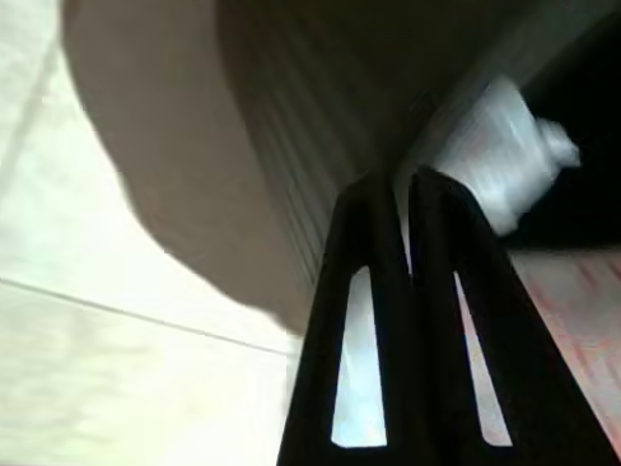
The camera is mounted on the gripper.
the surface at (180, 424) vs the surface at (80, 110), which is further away The surface at (180, 424)
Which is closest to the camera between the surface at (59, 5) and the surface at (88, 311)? The surface at (59, 5)
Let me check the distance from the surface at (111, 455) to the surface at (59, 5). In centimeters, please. 28.7 cm
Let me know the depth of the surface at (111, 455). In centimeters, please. 54.4 cm
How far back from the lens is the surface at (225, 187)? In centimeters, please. 47.8 cm
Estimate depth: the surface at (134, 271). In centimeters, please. 48.5 cm
